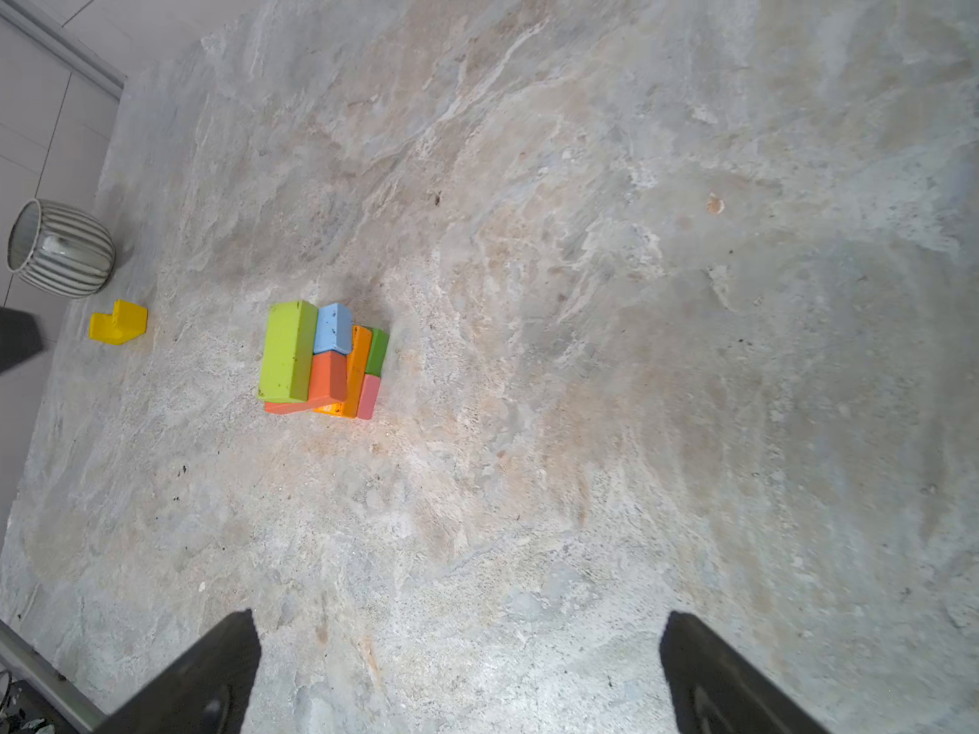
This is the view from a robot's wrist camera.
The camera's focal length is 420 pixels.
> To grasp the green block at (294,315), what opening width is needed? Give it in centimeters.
roughly 3.2 centimeters
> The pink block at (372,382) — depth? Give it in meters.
roughly 0.295 meters
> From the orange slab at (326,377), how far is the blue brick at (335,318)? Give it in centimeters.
roughly 3.7 centimeters
